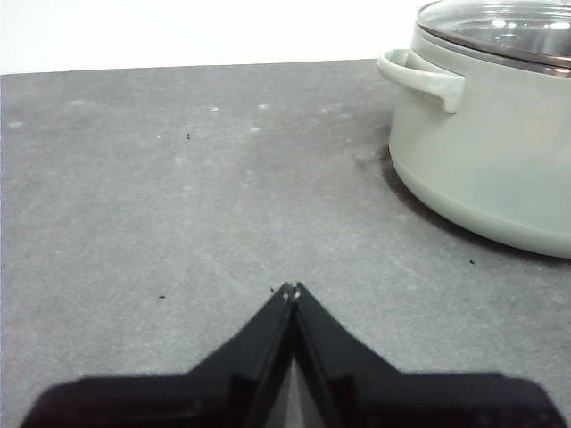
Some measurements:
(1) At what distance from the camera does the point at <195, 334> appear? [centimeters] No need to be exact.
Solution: Roughly 24 centimeters from the viewpoint.
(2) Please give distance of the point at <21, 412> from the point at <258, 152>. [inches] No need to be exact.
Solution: I get 12 inches.
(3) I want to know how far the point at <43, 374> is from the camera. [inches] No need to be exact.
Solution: Roughly 9 inches from the viewpoint.
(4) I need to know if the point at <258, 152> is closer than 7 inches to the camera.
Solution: no
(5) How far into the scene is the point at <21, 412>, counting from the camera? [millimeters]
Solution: The camera is 202 millimeters from the point at <21, 412>.
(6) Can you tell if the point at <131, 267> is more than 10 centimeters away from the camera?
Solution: yes
